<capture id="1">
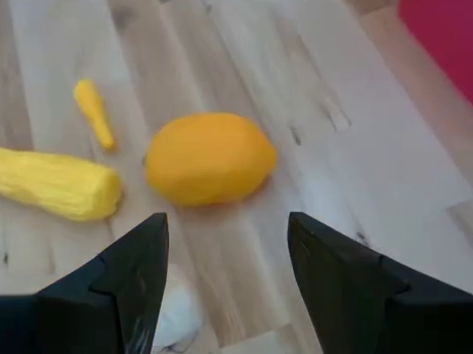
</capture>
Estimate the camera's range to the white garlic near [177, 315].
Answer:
16.5 centimeters
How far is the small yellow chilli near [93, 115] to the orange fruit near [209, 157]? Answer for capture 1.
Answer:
10.8 centimeters
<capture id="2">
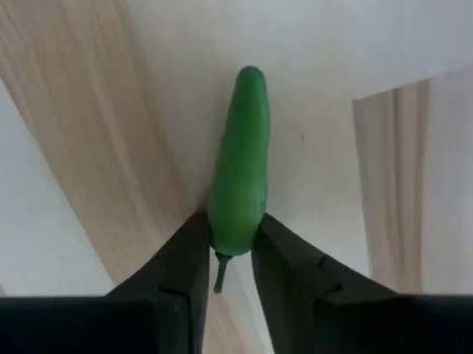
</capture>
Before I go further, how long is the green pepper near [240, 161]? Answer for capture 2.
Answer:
5.3 centimeters
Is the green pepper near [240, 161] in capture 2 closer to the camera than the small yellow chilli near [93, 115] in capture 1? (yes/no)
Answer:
yes
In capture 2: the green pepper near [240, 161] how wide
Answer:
1.6 centimeters
